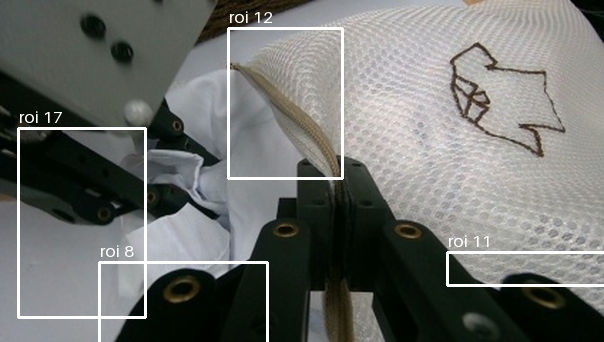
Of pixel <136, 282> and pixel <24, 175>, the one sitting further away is pixel <136, 282>.
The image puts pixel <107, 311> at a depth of 17 cm.
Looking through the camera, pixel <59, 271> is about 18 cm away.
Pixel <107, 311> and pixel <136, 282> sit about 2 cm from each other.
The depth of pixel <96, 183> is 12 cm.
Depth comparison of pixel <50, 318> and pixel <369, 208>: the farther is pixel <50, 318>.
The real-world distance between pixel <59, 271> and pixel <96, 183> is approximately 10 cm.
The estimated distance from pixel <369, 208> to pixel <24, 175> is 11 cm.
